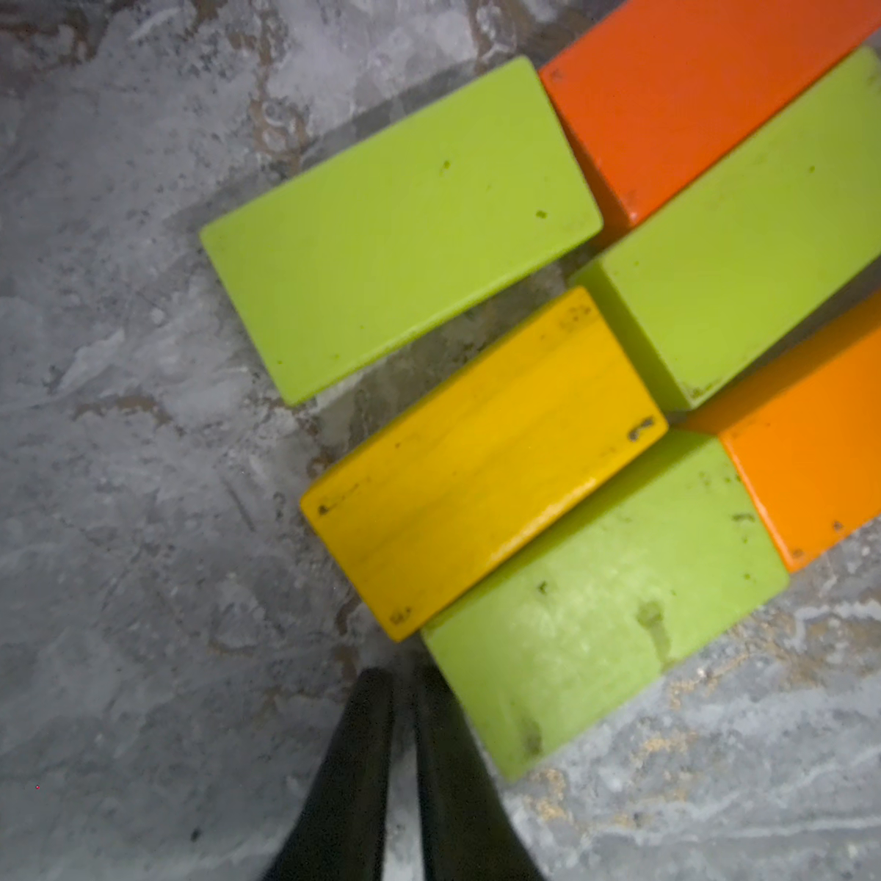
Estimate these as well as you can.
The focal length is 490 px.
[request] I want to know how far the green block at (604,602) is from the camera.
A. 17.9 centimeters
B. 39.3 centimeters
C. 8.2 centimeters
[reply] C
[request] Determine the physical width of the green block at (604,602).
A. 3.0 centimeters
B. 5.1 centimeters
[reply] A
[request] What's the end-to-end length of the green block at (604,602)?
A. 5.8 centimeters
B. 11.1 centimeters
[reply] A
